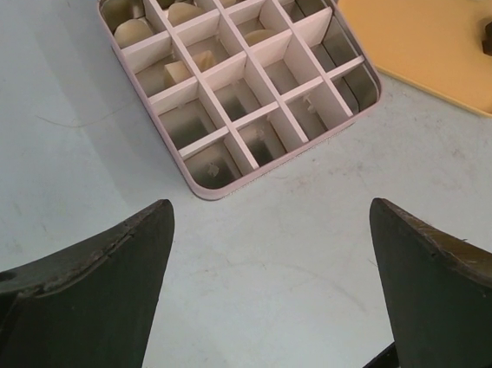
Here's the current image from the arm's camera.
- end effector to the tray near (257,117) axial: 13.6 centimeters
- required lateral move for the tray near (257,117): left
